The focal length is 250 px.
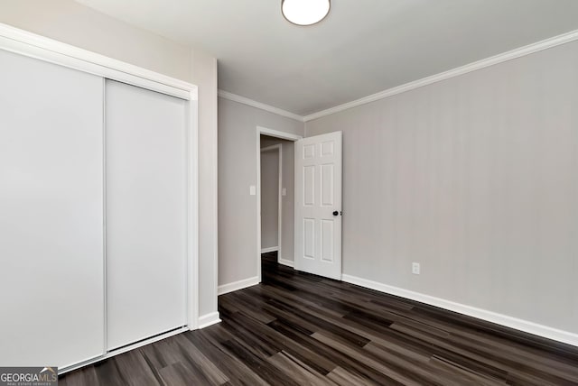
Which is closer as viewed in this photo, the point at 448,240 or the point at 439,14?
the point at 439,14

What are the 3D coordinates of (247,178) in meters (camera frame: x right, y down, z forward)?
(-0.55, -0.20, 3.41)

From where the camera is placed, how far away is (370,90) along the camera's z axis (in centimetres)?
311

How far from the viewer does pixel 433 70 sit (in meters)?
2.60

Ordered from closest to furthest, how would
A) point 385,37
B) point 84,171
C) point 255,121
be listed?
1. point 84,171
2. point 385,37
3. point 255,121

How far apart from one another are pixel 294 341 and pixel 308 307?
66cm

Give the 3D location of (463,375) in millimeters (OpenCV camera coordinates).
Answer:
(1150, 1203, 1664)

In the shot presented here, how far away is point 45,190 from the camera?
161 cm

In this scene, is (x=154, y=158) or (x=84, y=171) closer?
(x=84, y=171)

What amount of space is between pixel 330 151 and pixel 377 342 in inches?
93.6

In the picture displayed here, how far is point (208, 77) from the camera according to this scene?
2.35 metres

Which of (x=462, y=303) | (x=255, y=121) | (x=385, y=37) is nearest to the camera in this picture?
(x=385, y=37)

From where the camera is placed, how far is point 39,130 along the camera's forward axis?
62.6 inches

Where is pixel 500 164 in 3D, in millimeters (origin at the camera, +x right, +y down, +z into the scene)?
(1962, -264, 2344)

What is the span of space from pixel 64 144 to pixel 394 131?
312cm

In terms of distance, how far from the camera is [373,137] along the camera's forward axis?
10.7ft

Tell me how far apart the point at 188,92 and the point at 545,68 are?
305 centimetres

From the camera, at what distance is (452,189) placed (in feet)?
8.63

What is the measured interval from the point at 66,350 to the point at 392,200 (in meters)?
3.22

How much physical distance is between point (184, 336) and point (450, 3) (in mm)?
3182

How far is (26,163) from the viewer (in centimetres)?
155

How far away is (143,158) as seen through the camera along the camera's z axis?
80.1 inches

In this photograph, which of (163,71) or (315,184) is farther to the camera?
(315,184)
